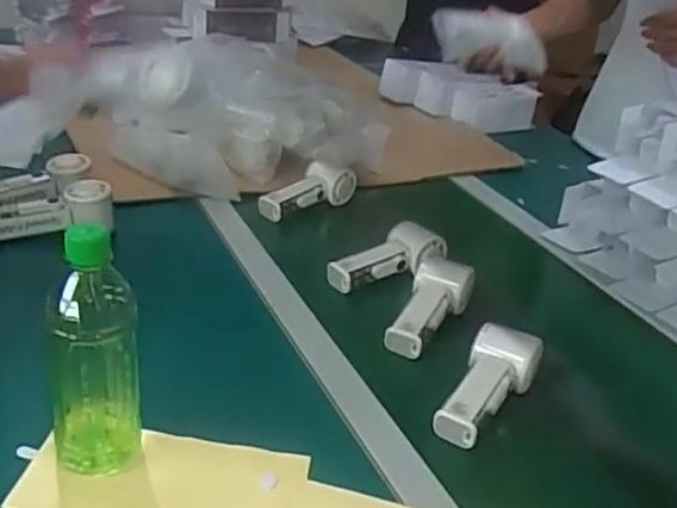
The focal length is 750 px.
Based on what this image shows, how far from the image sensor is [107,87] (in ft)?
2.631

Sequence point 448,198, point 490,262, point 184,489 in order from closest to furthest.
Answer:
point 184,489 < point 448,198 < point 490,262

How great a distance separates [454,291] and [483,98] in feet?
2.424

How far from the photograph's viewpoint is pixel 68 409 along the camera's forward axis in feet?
1.978

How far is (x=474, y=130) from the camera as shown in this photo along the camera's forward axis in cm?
149.2

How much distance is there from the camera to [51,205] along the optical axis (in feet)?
2.959

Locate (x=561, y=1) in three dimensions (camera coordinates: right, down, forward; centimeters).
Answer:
(41.8, -47.2, 141.0)

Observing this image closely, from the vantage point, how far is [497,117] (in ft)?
4.910

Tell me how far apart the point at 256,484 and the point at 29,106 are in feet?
1.740

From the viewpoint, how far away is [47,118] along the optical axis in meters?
0.864

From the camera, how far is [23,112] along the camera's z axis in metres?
0.882

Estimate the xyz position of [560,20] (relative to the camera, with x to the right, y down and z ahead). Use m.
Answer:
(0.393, -0.412, 1.331)

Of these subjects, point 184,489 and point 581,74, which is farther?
point 581,74

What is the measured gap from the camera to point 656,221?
990 mm

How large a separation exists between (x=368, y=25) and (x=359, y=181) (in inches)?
45.41

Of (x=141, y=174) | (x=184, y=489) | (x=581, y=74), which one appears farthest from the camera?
(x=581, y=74)

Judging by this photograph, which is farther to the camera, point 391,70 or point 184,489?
point 391,70

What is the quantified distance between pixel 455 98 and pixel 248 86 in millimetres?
448

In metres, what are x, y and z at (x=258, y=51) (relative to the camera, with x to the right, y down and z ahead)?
(-0.147, -0.370, 1.363)

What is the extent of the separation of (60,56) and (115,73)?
0.225 ft

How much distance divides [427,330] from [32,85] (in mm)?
517

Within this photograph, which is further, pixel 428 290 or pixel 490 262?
pixel 490 262

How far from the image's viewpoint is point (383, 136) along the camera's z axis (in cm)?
121.9
